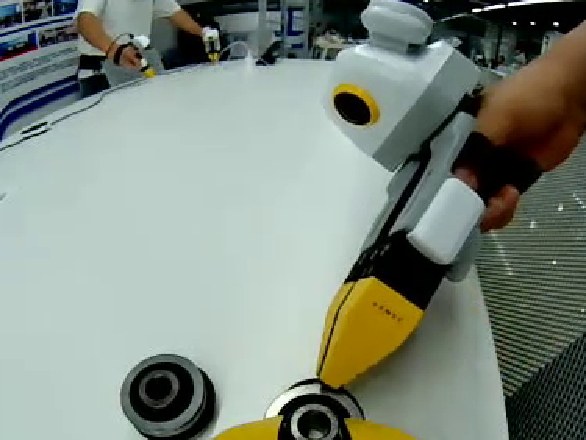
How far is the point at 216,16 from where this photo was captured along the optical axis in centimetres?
235.4

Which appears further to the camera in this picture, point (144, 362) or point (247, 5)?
point (247, 5)

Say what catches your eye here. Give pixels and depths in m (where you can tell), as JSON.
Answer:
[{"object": "wheel", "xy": [314, 434], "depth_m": 0.114}, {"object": "dark ring", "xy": [139, 411]}, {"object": "person", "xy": [121, 2]}]

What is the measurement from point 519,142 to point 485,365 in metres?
0.128

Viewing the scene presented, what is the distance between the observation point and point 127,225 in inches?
10.69

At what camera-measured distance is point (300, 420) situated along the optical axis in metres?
0.113

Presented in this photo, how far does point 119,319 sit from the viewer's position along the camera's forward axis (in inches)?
7.16

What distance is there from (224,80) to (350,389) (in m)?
0.993

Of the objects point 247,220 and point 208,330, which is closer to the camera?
point 208,330

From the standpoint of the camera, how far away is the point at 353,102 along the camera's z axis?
0.167 meters

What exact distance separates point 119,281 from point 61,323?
0.175ft

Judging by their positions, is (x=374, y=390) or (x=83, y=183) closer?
(x=374, y=390)

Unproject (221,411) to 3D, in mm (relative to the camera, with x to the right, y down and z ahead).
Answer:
(-35, 89, 135)

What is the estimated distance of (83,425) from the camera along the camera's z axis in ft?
0.392

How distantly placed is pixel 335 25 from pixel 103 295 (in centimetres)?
568.0

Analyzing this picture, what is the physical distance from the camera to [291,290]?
204mm

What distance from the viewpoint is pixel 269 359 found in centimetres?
16.1

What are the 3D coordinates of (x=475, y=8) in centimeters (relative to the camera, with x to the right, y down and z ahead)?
(320.8, -404.7, 447.8)
